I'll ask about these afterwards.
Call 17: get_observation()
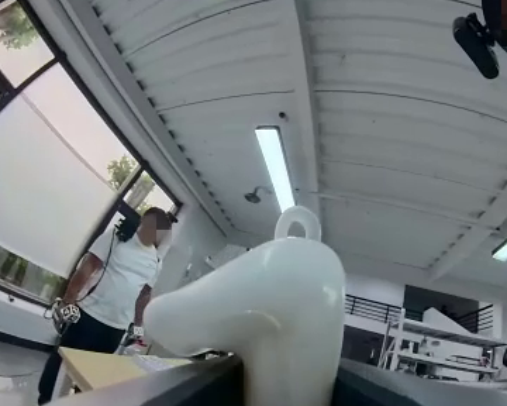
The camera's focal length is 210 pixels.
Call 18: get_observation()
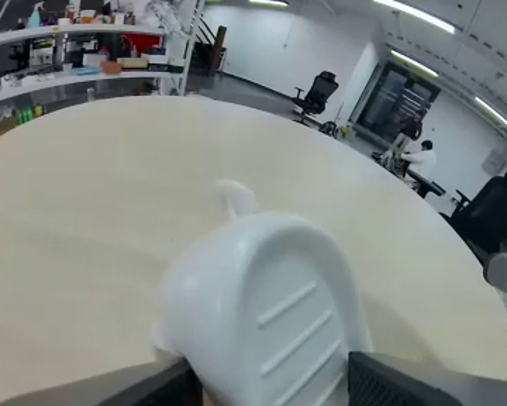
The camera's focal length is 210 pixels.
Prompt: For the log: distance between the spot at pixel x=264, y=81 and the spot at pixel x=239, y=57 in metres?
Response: 0.99

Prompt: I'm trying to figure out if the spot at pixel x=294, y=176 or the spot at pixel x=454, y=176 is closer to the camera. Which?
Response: spot at pixel x=294, y=176

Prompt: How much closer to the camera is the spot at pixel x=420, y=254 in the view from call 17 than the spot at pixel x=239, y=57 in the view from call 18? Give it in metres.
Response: 2.90

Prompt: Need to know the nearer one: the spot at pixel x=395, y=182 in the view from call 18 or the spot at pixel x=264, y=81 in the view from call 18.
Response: spot at pixel x=395, y=182 in the view from call 18

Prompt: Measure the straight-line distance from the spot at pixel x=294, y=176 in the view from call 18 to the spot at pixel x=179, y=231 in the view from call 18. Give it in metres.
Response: 0.23

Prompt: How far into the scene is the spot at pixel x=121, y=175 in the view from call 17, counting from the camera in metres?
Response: 2.44

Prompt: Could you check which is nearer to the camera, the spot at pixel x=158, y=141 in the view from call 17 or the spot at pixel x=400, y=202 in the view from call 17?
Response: spot at pixel x=400, y=202 in the view from call 17

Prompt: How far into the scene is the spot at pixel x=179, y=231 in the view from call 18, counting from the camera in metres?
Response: 0.20

